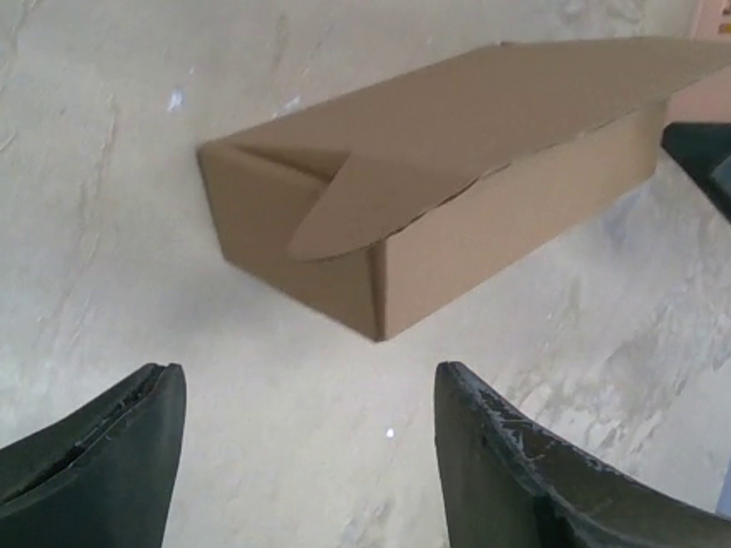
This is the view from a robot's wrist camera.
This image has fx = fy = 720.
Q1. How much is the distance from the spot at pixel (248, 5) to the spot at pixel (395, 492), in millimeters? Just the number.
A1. 266

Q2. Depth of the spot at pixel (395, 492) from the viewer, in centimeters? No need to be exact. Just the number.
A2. 40

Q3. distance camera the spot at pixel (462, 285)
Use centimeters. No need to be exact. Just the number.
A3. 25

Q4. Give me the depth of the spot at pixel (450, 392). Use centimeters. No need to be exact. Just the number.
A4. 13

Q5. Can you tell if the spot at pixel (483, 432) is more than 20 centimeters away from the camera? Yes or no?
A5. No.

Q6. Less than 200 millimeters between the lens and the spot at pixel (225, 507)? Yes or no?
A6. No.

